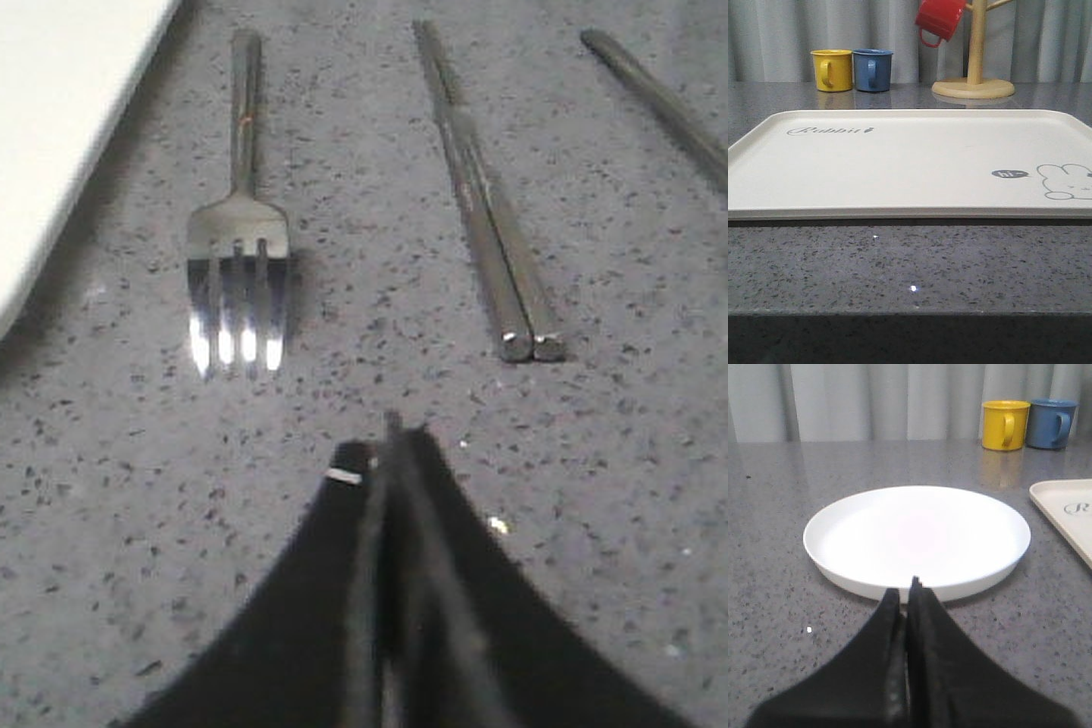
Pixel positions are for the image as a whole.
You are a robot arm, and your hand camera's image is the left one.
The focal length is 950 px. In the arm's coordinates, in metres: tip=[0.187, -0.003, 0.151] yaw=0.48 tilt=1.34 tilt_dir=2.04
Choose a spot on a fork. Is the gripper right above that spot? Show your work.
Fork: pixel (240, 225)
Where the gripper would land: (395, 723)
Error right in the image ≈ -0.034 m
Error up in the image ≈ 0.112 m
Image right, in the arm's axes = (cos(yaw), sin(yaw)) = (cos(0.48), sin(0.48)) = (0.887, 0.462)
Image up, in the arm's axes = (-sin(yaw), cos(yaw)) = (-0.462, 0.887)
Move = error right × image right + error up × image up = -0.034 × (0.887, 0.462) + 0.112 × (-0.462, 0.887) = (-0.082, 0.084) m
New position = tip + move = (0.187, -0.003) + (-0.082, 0.084) = (0.105, 0.081) m
Length of the move = √((-0.082)² + 0.084²) = 0.117 m
Lined up (within 0.02 m)? 0.117 ≥ 0.02, so no
